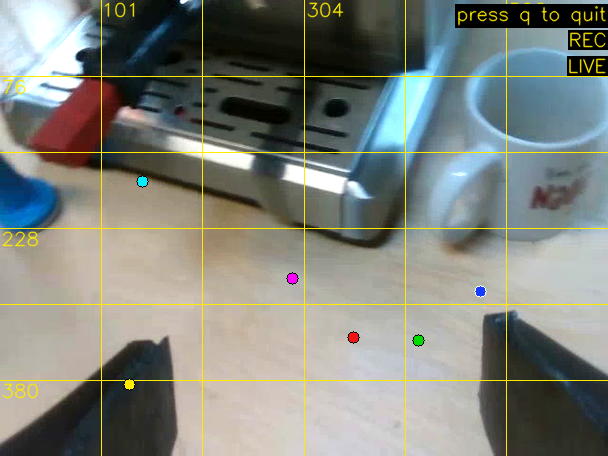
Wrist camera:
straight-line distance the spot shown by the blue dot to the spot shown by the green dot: 5.4 centimetres.
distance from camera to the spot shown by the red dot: 37.5 centimetres.
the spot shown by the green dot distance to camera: 36.7 centimetres.
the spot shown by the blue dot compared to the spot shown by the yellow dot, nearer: The spot shown by the yellow dot.
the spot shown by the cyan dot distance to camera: 47.2 centimetres.
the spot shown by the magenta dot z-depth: 40.4 centimetres.
